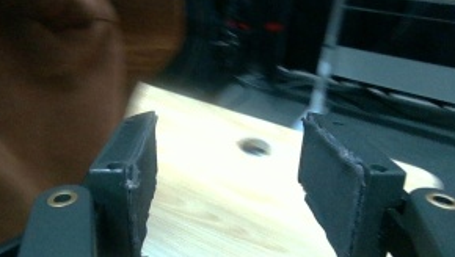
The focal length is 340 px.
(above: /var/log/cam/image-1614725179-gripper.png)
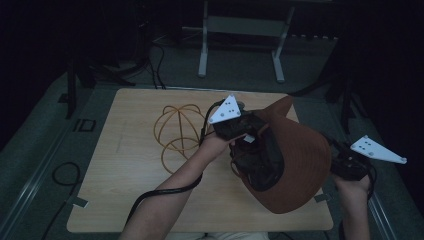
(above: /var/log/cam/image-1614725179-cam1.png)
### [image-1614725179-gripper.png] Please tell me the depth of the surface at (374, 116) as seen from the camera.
1.896 m

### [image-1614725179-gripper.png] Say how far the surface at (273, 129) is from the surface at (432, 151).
1.349 m

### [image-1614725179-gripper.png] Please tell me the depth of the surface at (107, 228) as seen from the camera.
0.071 m

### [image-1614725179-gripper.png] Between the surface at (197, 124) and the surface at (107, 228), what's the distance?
0.526 m

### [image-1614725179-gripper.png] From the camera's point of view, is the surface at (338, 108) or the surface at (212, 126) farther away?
the surface at (338, 108)

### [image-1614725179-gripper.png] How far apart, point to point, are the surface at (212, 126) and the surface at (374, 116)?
1.530 m

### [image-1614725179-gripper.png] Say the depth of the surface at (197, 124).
0.596 m

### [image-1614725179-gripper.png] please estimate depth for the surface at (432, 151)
1.642 m

